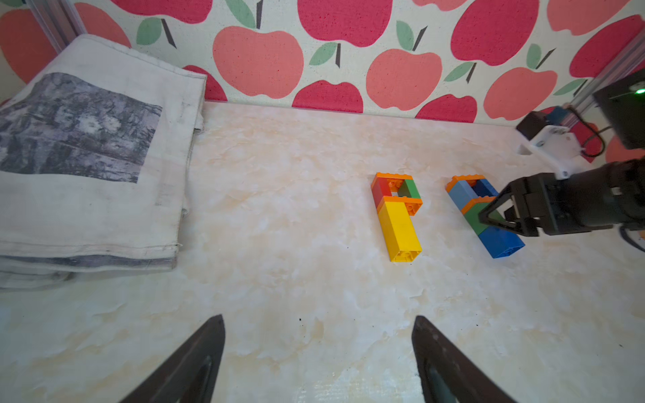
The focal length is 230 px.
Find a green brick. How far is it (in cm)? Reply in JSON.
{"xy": [408, 190], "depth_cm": 36.8}
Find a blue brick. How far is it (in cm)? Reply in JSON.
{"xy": [502, 242], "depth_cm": 32.9}
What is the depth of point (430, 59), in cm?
51.8
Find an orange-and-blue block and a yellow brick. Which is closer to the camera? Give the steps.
Orange-and-blue block: at (471, 190), depth ≈ 38.7 cm
Yellow brick: at (401, 241), depth ≈ 30.2 cm
Comparison: 30.2 < 38.7
Closer to the camera: yellow brick
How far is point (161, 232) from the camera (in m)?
0.25
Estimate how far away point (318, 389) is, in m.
0.22
